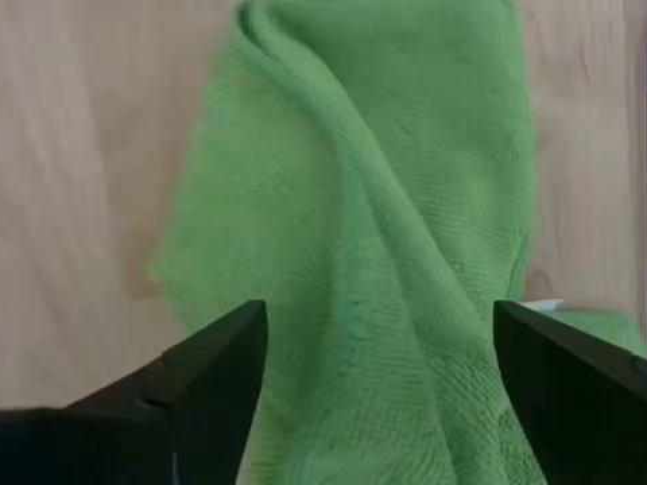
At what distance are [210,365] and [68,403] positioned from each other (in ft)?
0.345

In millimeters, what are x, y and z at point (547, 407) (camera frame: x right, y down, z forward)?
(42, 31, 79)

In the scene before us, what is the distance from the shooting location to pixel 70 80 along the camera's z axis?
0.136 meters

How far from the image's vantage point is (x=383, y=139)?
0.148 metres

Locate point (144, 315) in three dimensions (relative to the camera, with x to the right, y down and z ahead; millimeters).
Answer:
(-59, 24, 146)

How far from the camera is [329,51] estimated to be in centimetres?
14.4

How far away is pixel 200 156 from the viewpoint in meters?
0.142

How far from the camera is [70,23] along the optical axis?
0.440 ft

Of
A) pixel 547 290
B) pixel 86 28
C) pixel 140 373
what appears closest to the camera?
pixel 140 373

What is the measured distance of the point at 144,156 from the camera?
0.141 meters

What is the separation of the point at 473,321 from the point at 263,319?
82mm

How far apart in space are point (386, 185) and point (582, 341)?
0.079 meters

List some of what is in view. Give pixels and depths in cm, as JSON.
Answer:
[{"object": "green towel", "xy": [364, 229], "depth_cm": 14.5}]

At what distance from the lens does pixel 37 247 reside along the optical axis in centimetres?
14.0

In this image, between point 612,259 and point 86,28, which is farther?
point 612,259

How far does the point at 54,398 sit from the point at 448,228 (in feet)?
0.469

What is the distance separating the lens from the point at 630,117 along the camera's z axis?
15.7 centimetres

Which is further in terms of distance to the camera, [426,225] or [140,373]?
[426,225]
